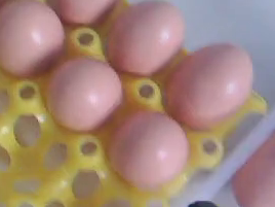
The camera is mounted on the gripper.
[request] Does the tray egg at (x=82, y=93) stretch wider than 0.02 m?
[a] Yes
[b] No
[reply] a
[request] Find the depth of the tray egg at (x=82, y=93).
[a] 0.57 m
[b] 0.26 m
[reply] b
